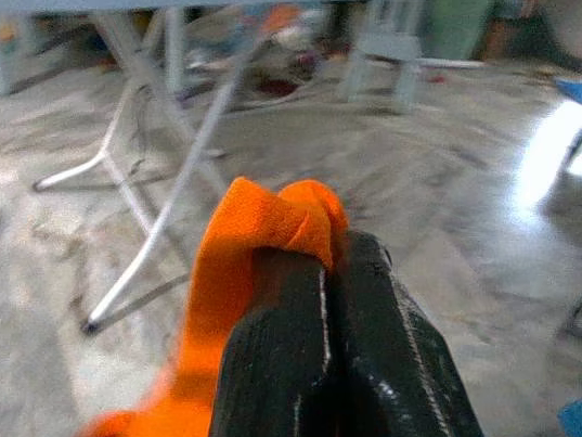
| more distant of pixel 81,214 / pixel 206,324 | Pixel 81,214 |
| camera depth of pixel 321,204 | 8.7cm |
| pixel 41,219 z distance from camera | 121.2cm |
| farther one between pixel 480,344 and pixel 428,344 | Pixel 480,344 |
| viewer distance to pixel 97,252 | 115.2cm |
